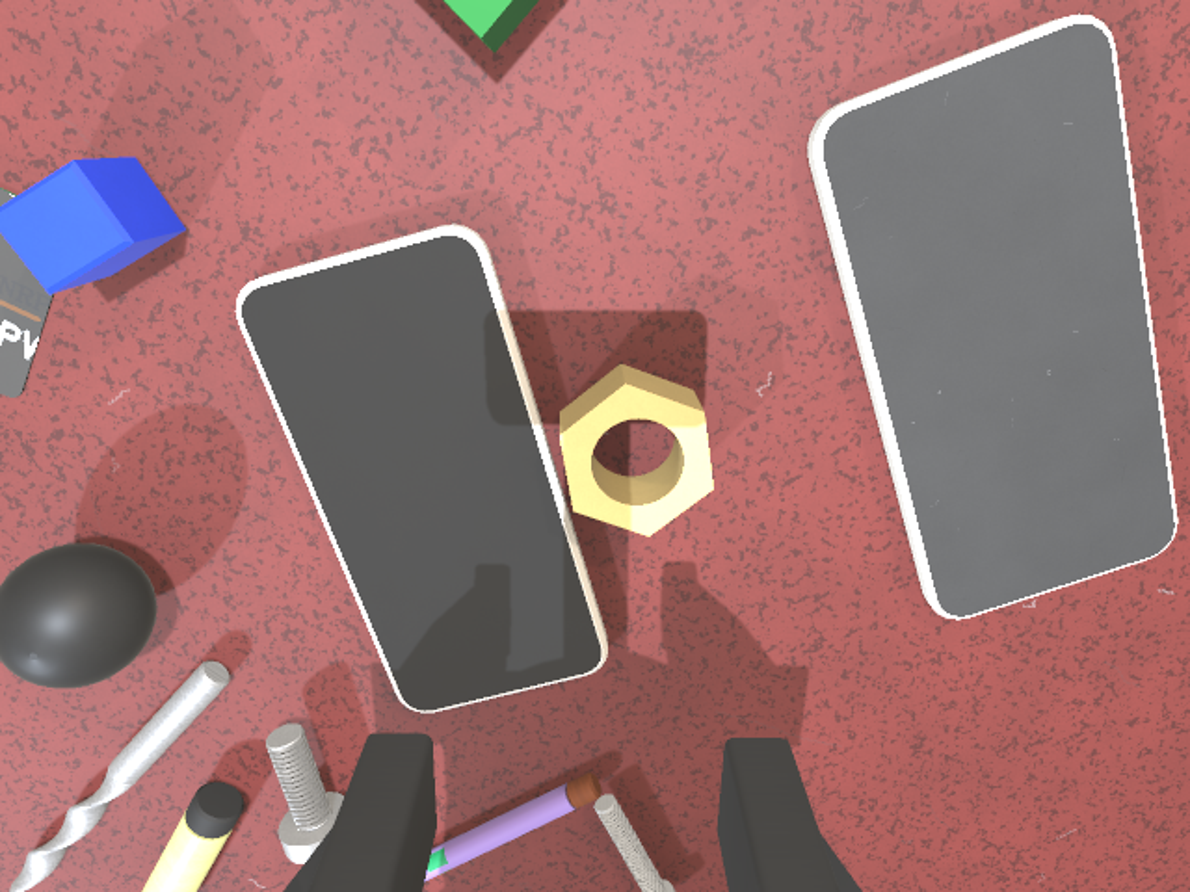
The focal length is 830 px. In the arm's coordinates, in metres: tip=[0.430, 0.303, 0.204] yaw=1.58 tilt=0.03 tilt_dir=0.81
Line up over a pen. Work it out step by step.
Pen: pixel (514, 824)
Where the gripper would land: (572, 474)
Error right in the picture ≈ -0.018 m
Error up in the picture ≈ -0.133 m
Picture right, in the arm's axes = (cos(yaw), sin(yaw)) = (cos(1.58), sin(1.58)) = (-0.009, 1.000)
Picture up, in the arm's axes = (-sin(yaw), cos(yaw)) = (-1.000, -0.009)
Move = error right × picture right + error up × picture up = -0.018 × (-0.009, 1.000) + (-0.133) × (-1.000, -0.009) = (0.133, -0.017) m
Target = tip + move = (0.430, 0.303) + (0.133, -0.017) = (0.563, 0.286) m
Distance to move = √(0.133² + (-0.017)²) = 0.134 m
Already lined up (within 0.02 m)? 0.134 ≥ 0.02, so no
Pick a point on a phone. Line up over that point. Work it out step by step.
Phone: pixel (428, 465)
Where the gripper would land: (572, 474)
Error right in the picture ≈ -0.041 m
Error up in the picture ≈ -0.003 m
Picture right, in the arm's axes = (cos(yaw), sin(yaw)) = (cos(1.58), sin(1.58)) = (-0.009, 1.000)
Picture up, in the arm's axes = (-sin(yaw), cos(yaw)) = (-1.000, -0.009)
Move = error right × picture right + error up × picture up = -0.041 × (-0.009, 1.000) + (-0.003) × (-1.000, -0.009) = (0.003, -0.041) m
Target = tip + move = (0.430, 0.303) + (0.003, -0.041) = (0.433, 0.262) m
Distance to move = √(0.003² + (-0.041)²) = 0.041 m
Already lined up (within 0.02 m)? 0.041 ≥ 0.02, so no
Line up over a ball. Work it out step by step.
Ball: pixel (75, 616)
Where the gripper would land: (572, 474)
Error right in the picture ≈ -0.129 m
Error up in the picture ≈ -0.035 m
Picture right, in the arm's axes = (cos(yaw), sin(yaw)) = (cos(1.58), sin(1.58)) = (-0.009, 1.000)
Picture up, in the arm's axes = (-sin(yaw), cos(yaw)) = (-1.000, -0.009)
Move = error right × picture right + error up × picture up = -0.129 × (-0.009, 1.000) + (-0.035) × (-1.000, -0.009) = (0.036, -0.129) m
Target = tip + move = (0.430, 0.303) + (0.036, -0.129) = (0.466, 0.174) m
Distance to move = √(0.036² + (-0.129)²) = 0.134 m
Already lined up (within 0.02 m)? 0.134 ≥ 0.02, so no
